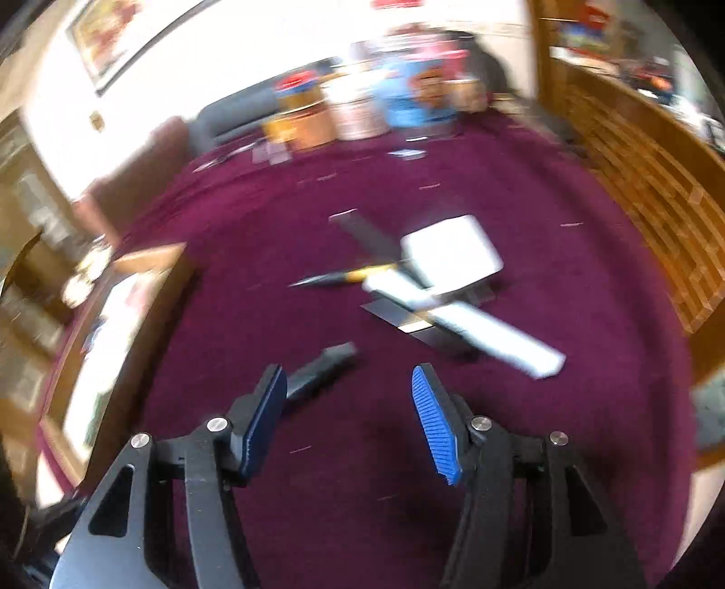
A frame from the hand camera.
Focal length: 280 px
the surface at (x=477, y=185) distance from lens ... 255 millimetres
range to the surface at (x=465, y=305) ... 172 millimetres
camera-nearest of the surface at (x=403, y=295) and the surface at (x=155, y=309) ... the surface at (x=403, y=295)
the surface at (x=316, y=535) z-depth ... 116 millimetres
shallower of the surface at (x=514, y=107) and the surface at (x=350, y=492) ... the surface at (x=350, y=492)
